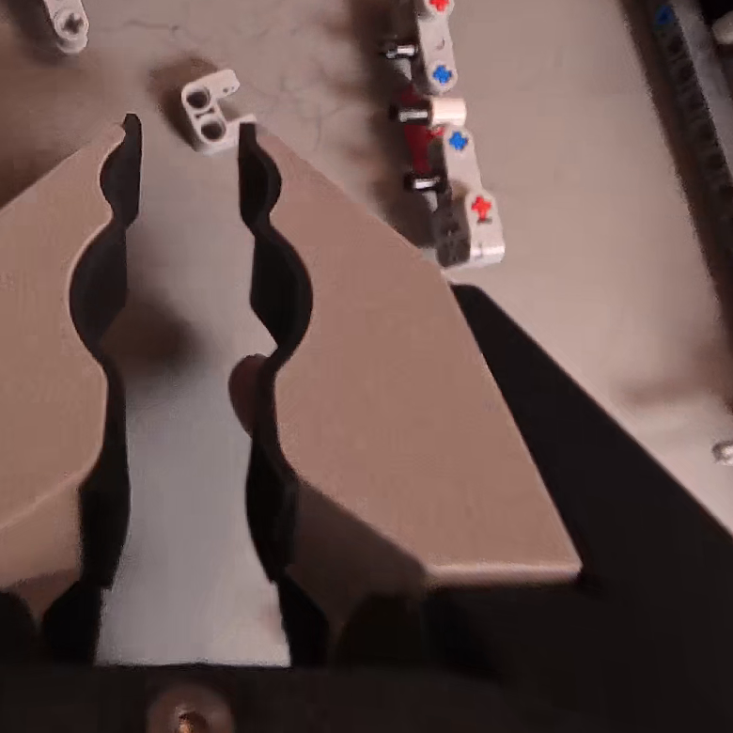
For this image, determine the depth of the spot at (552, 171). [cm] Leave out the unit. 20.0
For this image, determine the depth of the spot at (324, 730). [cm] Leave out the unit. 5.7
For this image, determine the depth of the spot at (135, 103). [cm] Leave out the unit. 15.9
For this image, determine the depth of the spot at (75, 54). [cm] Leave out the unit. 15.4
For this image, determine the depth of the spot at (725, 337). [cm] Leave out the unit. 21.6
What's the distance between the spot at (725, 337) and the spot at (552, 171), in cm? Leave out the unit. 5.9
